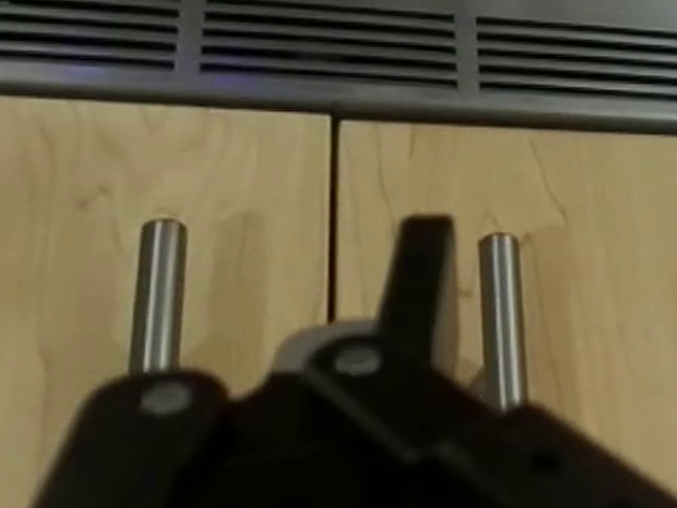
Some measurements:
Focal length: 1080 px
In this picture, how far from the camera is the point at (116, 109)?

33.5 cm

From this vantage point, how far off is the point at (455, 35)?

35.8 cm

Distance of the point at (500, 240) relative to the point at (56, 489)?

21.0 cm

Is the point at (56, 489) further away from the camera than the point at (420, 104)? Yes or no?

no

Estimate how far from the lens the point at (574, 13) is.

36.7 cm

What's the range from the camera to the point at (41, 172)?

32.4 cm

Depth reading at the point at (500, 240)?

30.0 cm

